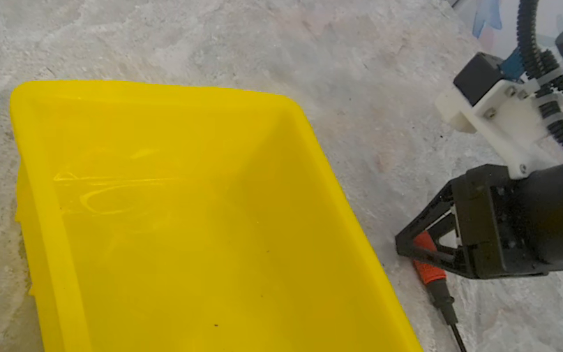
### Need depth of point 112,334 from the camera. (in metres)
About 0.233 m

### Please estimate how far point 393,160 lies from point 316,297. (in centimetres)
About 22.2 cm

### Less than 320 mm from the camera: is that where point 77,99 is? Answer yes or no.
Yes

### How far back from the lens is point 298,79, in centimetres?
About 46.9 cm

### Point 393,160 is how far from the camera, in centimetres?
About 47.7 cm

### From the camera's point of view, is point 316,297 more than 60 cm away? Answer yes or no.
No

